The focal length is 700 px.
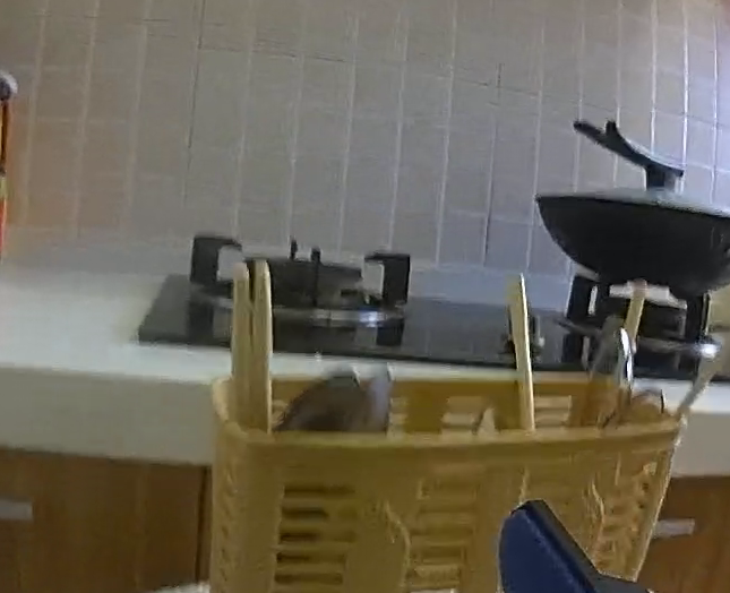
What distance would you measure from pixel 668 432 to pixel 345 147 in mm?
779

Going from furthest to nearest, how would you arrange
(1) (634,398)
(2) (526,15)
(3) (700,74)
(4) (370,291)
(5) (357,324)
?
(3) (700,74)
(2) (526,15)
(4) (370,291)
(5) (357,324)
(1) (634,398)

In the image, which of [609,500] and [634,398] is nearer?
[609,500]

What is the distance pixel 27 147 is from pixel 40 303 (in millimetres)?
424

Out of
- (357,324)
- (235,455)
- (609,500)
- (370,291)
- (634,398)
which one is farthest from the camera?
(370,291)

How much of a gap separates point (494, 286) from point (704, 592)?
1.952ft

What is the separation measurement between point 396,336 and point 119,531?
0.29 m

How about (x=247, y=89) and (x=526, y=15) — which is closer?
(x=247, y=89)

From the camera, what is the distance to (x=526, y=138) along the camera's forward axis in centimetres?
103.8

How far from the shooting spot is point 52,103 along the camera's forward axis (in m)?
0.87

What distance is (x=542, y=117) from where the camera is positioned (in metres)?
1.04

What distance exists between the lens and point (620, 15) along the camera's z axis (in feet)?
3.46

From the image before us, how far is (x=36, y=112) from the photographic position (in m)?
0.87

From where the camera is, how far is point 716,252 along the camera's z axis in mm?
687

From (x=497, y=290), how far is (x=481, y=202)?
0.13 metres

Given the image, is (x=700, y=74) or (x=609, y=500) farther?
(x=700, y=74)

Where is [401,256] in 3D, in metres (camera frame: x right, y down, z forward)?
(0.039, -0.042, 0.734)

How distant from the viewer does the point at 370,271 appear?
749mm

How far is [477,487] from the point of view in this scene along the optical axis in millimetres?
226

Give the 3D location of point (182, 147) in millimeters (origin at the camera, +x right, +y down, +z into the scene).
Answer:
(-246, -207, 922)

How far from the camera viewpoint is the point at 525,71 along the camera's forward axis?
1025 millimetres

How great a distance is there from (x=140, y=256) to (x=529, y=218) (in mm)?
580

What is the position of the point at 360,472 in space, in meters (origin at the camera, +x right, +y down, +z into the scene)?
(-0.001, 0.054, 0.212)
